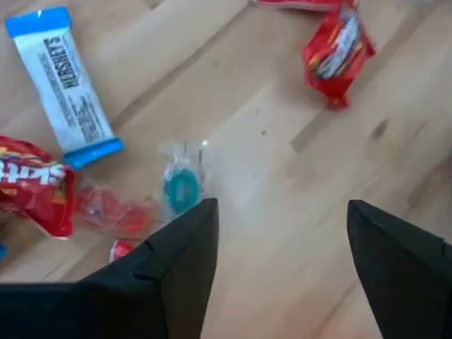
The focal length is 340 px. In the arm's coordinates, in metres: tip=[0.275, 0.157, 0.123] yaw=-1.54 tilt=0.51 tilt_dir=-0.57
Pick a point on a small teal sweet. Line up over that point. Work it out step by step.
Small teal sweet: pixel (180, 183)
Where the gripper would land: (213, 193)
Error right in the image ~ -0.023 m
Error up in the image ~ 0.008 m
Image right, in the arm's axes = (cos(yaw), sin(yaw)) = (cos(-1.54), sin(-1.54)) = (0.031, -1.000)
Image up, in the arm's axes = (-sin(yaw), cos(yaw)) = (1.000, 0.031)
Move = error right * image right + error up * image up = -0.023 * (0.031, -1.000) + 0.008 * (1.000, 0.031) = (0.007, 0.023) m
Goal = tip + move = (0.275, 0.157) + (0.007, 0.023) = (0.282, 0.180) m
Distance to move = sqrt(0.007**2 + 0.023**2) = 0.024 m
Lined up already (within 0.02 m)? 0.024 >= 0.02, so no
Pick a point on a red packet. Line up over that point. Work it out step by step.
Red packet: pixel (1, 178)
Where the gripper would land: (213, 193)
Error right in the image ~ -0.114 m
Error up in the image ~ 0.012 m
Image right, in the arm's axes = (cos(yaw), sin(yaw)) = (cos(-1.54), sin(-1.54)) = (0.031, -1.000)
Image up, in the arm's axes = (-sin(yaw), cos(yaw)) = (1.000, 0.031)
Move = error right * image right + error up * image up = -0.114 * (0.031, -1.000) + 0.012 * (1.000, 0.031) = (0.008, 0.114) m
Goal = tip + move = (0.275, 0.157) + (0.008, 0.114) = (0.283, 0.271) m
Distance to move = sqrt(0.008**2 + 0.114**2) = 0.114 m
Lined up already (within 0.02 m)? 0.114 >= 0.02, so no
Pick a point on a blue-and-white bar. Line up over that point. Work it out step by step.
Blue-and-white bar: pixel (64, 84)
Where the gripper would land: (213, 193)
Error right in the image ~ -0.090 m
Error up in the image ~ 0.066 m
Image right, in the arm's axes = (cos(yaw), sin(yaw)) = (cos(-1.54), sin(-1.54)) = (0.031, -1.000)
Image up, in the arm's axes = (-sin(yaw), cos(yaw)) = (1.000, 0.031)
Move = error right * image right + error up * image up = -0.090 * (0.031, -1.000) + 0.066 * (1.000, 0.031) = (0.063, 0.092) m
Goal = tip + move = (0.275, 0.157) + (0.063, 0.092) = (0.338, 0.249) m
Distance to move = sqrt(0.063**2 + 0.092**2) = 0.112 m
Lined up already (within 0.02 m)? 0.112 >= 0.02, so no
